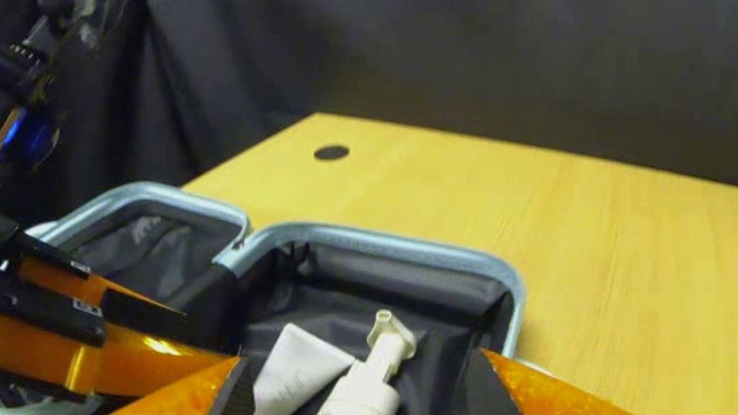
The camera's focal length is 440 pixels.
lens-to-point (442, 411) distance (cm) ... 26
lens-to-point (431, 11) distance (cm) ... 60
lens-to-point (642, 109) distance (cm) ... 53
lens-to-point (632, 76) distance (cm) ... 51
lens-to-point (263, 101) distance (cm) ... 87
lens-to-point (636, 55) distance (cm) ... 49
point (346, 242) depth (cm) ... 36
